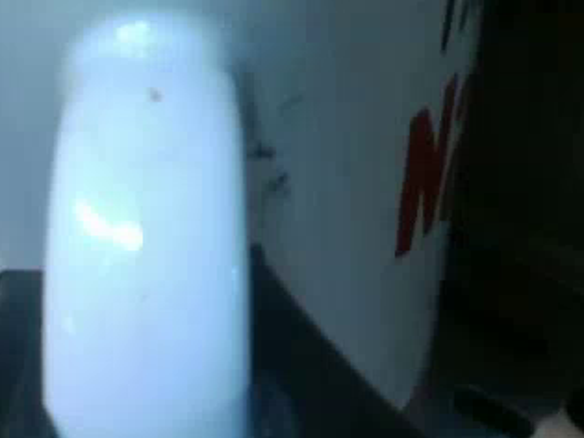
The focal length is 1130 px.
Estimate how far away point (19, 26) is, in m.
0.121
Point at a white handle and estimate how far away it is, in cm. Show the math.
Position in the image: (147, 244)
Endpoints: (47, 267), (247, 267)
Apparent span = 247 - 47 = 200 px
Real span ≈ 1.6 cm
Depth = focal length · real span / apparent span = 1130 · 1.6 / 200 = 9.0 cm
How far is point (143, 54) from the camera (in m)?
0.108
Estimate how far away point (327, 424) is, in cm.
8.0
